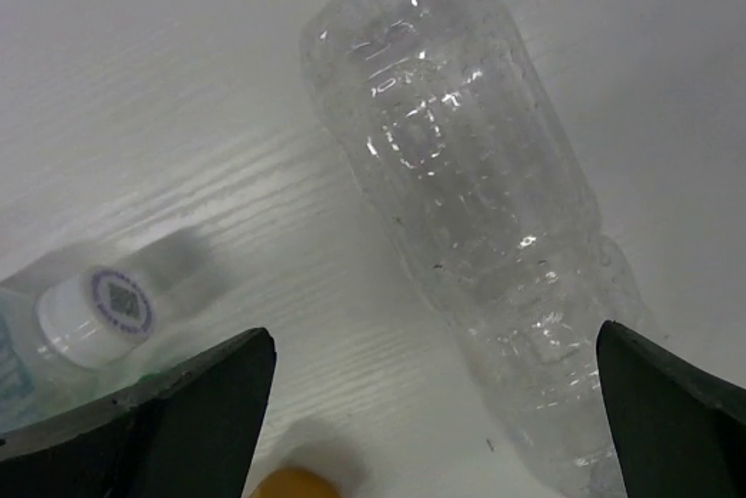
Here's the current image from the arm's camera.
<question>If the arm reached for the image centre instead of the white cap at [97, 314], which way would it be off from the white cap at [97, 314], left or right?</question>
<answer>right</answer>
<question>If the photo were rotated a quarter turn clockwise, would the white cap at [97, 314] end up nearer the top or bottom?</question>
<answer>top</answer>
